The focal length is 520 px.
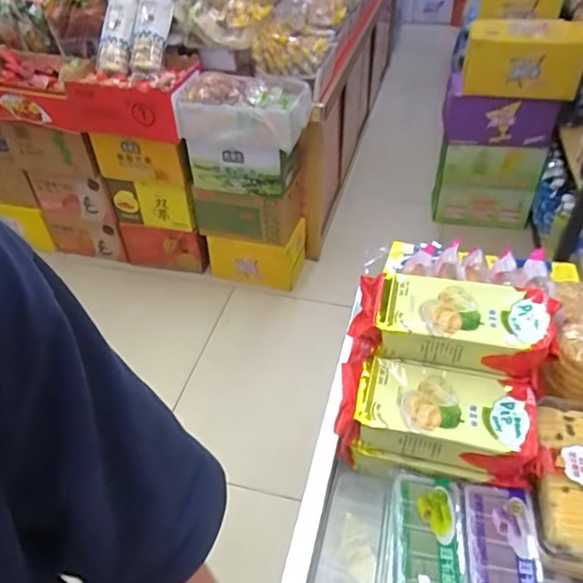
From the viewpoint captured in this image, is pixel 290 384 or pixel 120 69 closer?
pixel 120 69

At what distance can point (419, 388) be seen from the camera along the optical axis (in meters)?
0.670

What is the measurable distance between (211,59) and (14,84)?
25.40 inches

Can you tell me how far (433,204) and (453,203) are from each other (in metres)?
0.262

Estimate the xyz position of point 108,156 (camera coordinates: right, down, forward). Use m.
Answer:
(-0.653, -0.482, 1.843)

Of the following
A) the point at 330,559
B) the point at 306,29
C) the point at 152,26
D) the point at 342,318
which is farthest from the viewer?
the point at 342,318

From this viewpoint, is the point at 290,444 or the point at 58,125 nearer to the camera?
the point at 58,125

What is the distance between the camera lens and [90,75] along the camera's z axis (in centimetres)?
163.6

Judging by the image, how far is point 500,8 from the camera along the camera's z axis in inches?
79.64

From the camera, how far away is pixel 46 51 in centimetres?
174.2

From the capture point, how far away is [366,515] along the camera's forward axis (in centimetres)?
67.4

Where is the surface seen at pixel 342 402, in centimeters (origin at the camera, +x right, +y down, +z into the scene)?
(6.8, 14.7, 68.8)

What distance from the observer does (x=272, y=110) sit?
155.4 centimetres

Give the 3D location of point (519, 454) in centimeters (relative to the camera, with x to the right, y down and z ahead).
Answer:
(25.8, 18.4, 58.6)

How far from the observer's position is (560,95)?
1870 millimetres

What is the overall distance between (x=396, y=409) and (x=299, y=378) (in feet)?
4.697

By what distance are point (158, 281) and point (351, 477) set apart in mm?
1621

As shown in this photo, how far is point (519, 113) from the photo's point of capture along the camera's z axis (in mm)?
1942

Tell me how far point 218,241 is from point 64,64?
80.1 cm

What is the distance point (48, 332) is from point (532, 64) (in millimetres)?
1955

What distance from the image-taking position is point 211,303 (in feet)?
7.086

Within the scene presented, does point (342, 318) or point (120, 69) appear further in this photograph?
point (342, 318)

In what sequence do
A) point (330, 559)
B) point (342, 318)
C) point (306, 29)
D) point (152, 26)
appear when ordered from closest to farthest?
1. point (330, 559)
2. point (152, 26)
3. point (306, 29)
4. point (342, 318)
